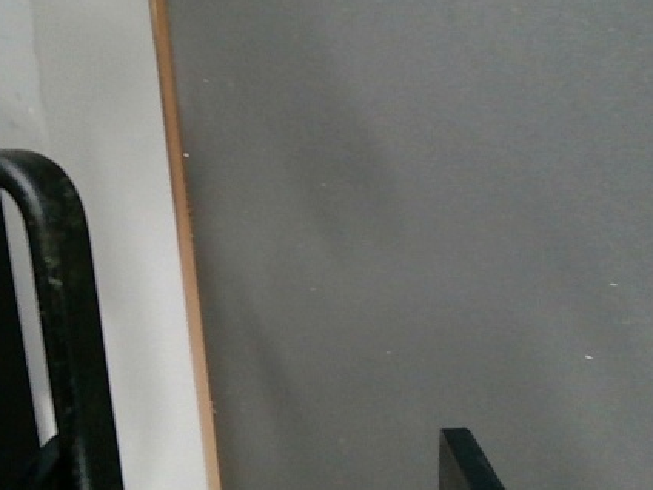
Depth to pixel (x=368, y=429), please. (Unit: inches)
About 11.1 inches
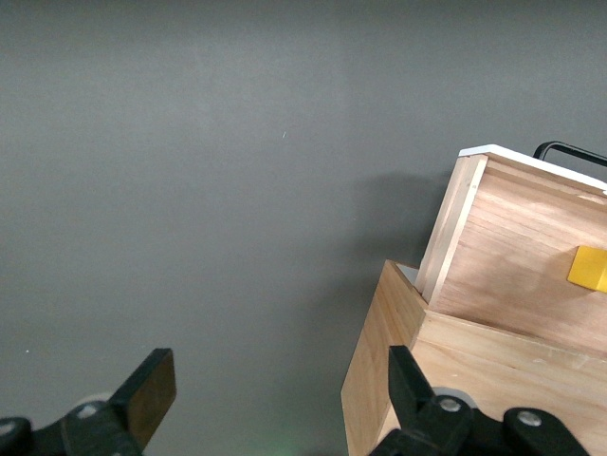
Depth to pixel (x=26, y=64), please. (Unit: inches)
About 21.2 inches
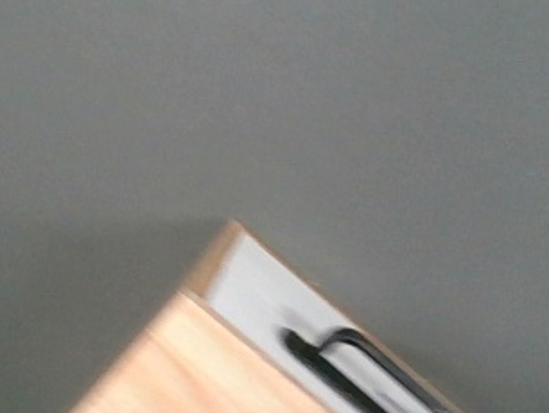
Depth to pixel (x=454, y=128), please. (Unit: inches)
About 21.9 inches
